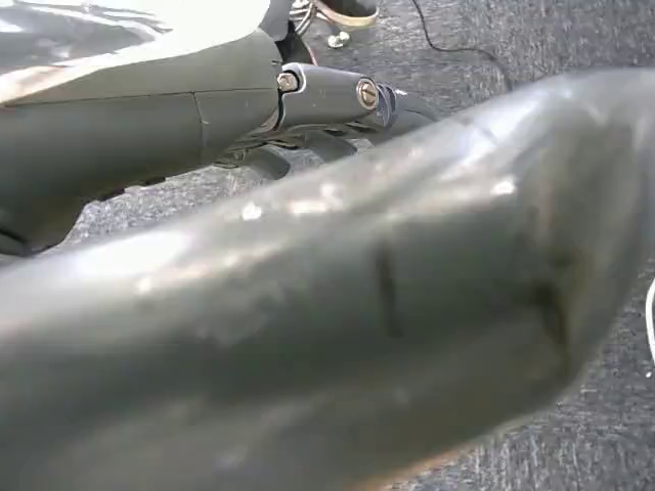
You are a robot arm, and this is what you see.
Of the two, pixel (632, 417) and pixel (199, 187), the farther is pixel (199, 187).
Between pixel (635, 50) and pixel (199, 187), the distance is 0.756 meters.
Pixel (559, 465) sits 0.493 meters from the camera.
In camera coordinates, pixel (640, 26) has a depth of 0.730 meters.
The real-world distance between pixel (559, 465) and pixel (546, 20) is approximately 0.722 meters.
From the lens, pixel (418, 41) is about 0.828 meters away.
